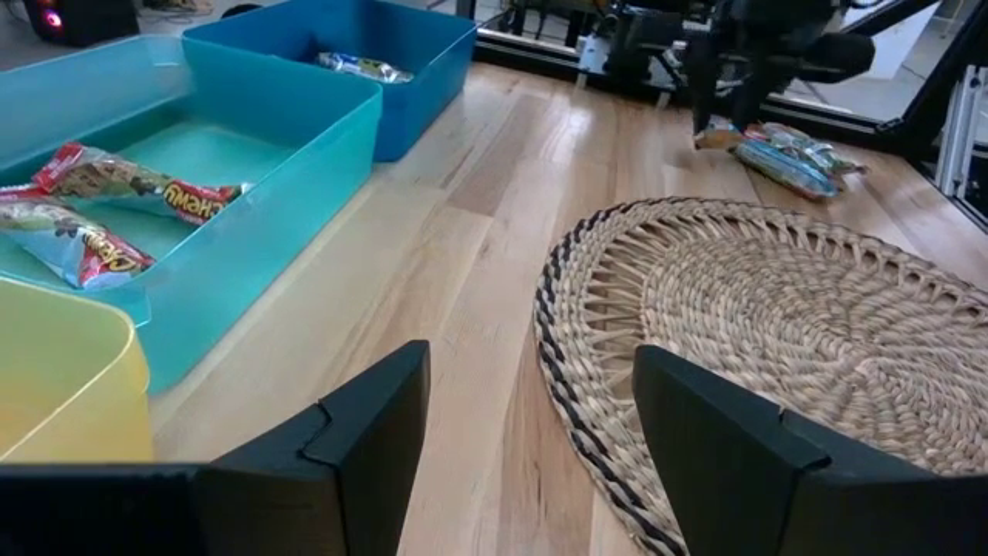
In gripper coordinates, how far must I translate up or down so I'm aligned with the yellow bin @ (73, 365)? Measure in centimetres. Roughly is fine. down 3 cm
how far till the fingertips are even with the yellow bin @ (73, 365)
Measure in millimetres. approx. 56 mm
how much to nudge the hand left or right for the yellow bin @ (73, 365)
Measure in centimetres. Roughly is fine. left 16 cm
